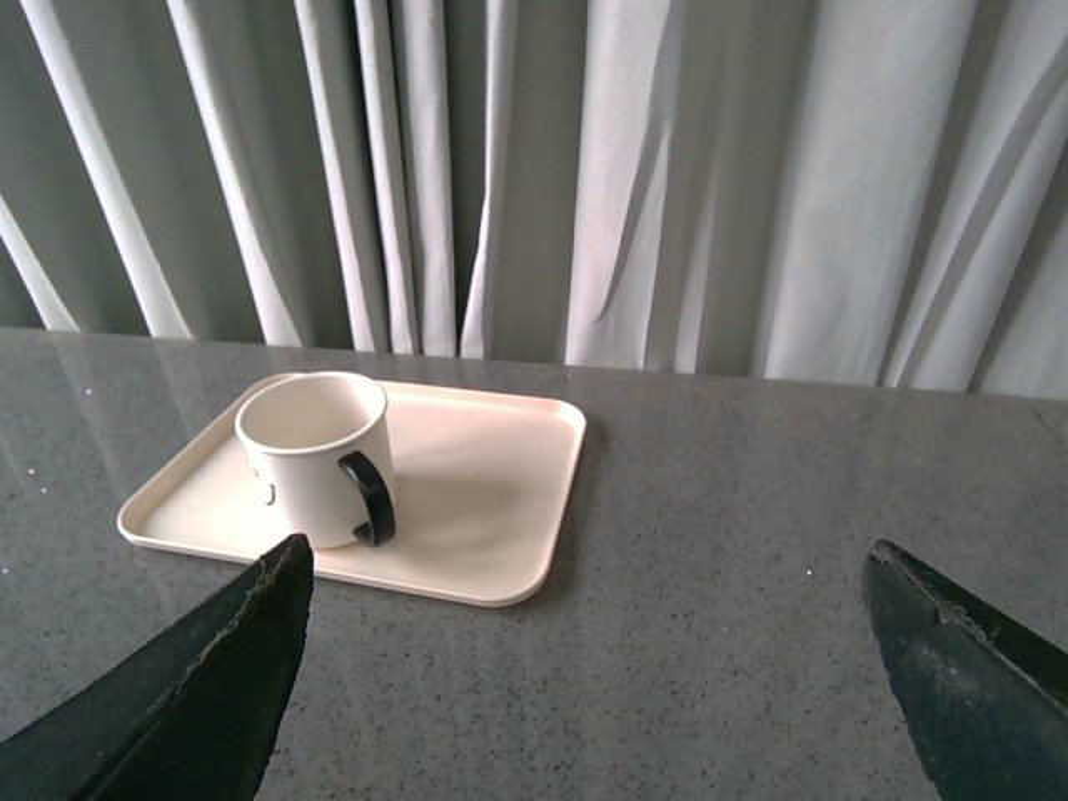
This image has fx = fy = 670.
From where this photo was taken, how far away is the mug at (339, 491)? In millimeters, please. 401 mm
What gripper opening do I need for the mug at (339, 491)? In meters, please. 0.080 m
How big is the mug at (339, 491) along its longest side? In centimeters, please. 11.7 cm
